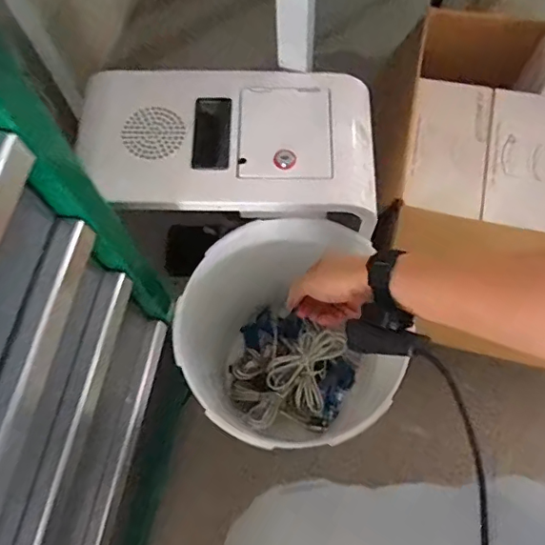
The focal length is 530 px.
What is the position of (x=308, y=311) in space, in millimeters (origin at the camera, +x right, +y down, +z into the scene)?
(38, 42, 570)

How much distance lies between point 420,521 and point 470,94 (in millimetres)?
748

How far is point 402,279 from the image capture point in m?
0.44

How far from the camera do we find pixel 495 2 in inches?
43.85

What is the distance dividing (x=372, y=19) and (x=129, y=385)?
1216 millimetres

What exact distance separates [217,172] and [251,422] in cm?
39.0

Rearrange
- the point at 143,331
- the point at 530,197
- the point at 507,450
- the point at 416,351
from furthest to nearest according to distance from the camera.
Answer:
the point at 507,450 → the point at 530,197 → the point at 143,331 → the point at 416,351

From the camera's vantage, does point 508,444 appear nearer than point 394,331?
No

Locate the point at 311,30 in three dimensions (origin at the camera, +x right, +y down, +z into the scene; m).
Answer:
(0.048, -0.303, 0.662)

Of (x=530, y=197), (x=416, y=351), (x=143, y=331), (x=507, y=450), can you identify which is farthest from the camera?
(x=507, y=450)

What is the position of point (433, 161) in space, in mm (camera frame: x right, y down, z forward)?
(265, -183, 874)

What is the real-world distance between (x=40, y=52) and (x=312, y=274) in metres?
0.63

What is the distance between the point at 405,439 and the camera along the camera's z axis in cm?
92.8

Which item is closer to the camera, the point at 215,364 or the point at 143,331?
the point at 143,331

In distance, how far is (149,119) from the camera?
0.69m

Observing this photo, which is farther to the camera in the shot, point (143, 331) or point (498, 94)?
point (498, 94)

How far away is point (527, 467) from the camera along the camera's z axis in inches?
35.52

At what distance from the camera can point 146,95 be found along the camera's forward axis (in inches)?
27.18

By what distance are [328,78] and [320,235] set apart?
0.703ft

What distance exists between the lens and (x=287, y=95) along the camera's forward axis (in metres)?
0.71

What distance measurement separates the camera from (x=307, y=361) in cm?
86.6

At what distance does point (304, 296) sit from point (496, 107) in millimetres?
558

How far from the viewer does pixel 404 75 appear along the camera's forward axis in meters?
0.89
